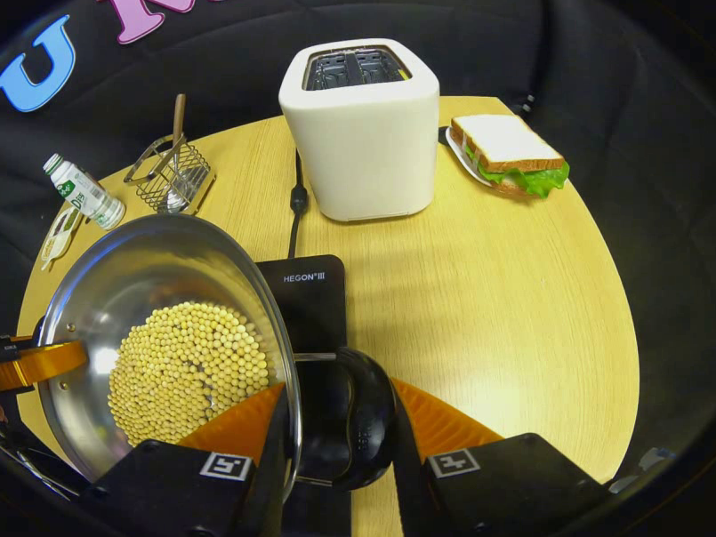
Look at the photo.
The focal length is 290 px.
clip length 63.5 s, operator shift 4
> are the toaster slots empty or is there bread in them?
The toaster slots look empty, with no bread showing.
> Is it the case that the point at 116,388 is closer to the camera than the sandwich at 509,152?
Yep.
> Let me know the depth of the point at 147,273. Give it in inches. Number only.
7.7
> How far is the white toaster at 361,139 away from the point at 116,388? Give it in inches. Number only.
12.8
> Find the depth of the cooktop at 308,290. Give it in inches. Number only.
8.5
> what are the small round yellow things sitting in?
They're in the large silver metal pan on the left.
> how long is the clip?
63.5 s
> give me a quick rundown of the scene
A light wood table with a curved edge holds a white toaster at the back, a sandwich to its right, and a bottle and small wire basket to its left. In front, a big metal pan of yellow beans or balls is tilted near a black HEGON unit. Orange and black gripper fingers come in from the bottom, and the surroundings are draped in black.
